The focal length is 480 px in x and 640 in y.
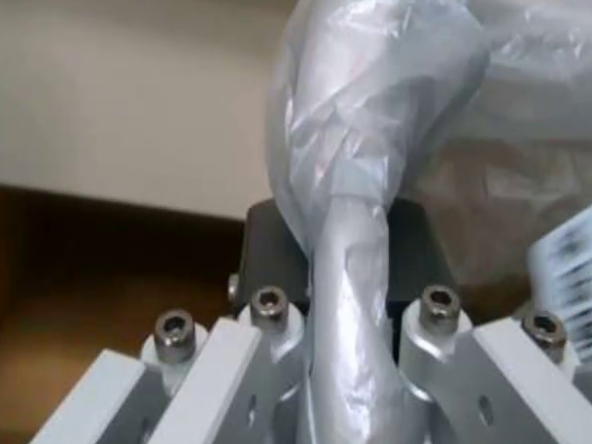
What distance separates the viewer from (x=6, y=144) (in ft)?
1.089

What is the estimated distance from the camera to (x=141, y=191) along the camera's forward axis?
0.360 m

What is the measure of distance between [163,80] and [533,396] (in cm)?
30.0

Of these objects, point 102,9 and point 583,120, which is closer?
point 583,120

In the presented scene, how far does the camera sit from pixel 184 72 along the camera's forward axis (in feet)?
1.072

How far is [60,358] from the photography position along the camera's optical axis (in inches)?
20.57

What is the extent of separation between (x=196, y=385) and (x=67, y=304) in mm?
562

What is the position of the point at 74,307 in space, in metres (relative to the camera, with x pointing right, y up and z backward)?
(-0.269, -0.077, -0.573)

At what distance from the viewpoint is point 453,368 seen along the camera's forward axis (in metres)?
0.091

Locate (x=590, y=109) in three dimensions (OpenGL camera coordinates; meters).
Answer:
(0.083, 0.024, -0.133)

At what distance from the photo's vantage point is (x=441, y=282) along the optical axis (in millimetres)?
108

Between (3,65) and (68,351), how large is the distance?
0.295 meters

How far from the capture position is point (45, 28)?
0.994 feet

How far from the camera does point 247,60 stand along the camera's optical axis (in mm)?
329

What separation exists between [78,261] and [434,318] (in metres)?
0.616

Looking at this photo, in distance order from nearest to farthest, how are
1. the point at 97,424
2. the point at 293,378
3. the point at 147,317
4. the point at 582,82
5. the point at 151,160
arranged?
the point at 97,424, the point at 293,378, the point at 582,82, the point at 151,160, the point at 147,317

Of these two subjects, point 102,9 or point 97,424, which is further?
point 102,9

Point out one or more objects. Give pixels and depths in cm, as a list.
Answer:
- garbage bag [400,88]: 10.7 cm
